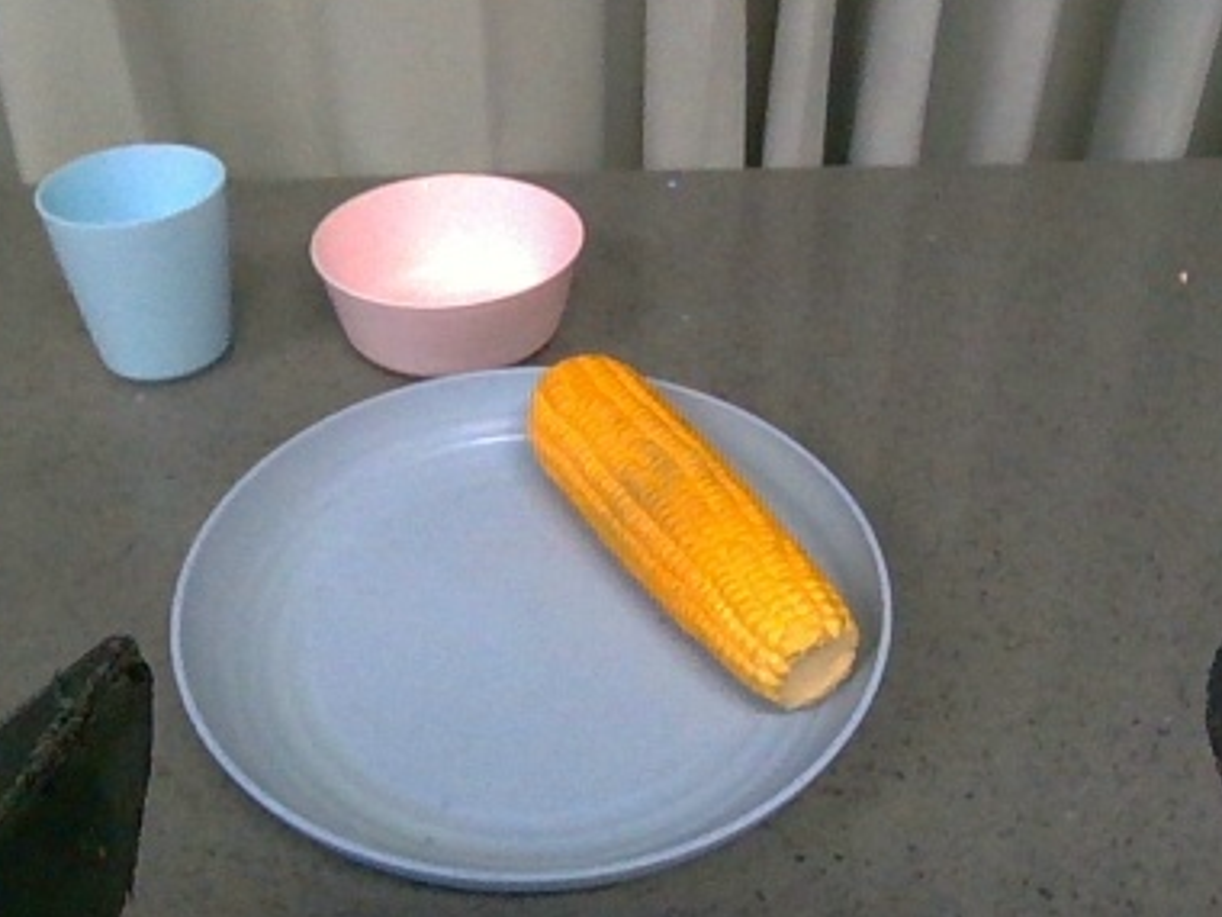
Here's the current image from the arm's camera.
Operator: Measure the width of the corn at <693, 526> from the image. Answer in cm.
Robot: Approximately 4.8 centimetres
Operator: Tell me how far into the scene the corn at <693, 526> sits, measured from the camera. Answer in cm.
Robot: Approximately 40.5 centimetres
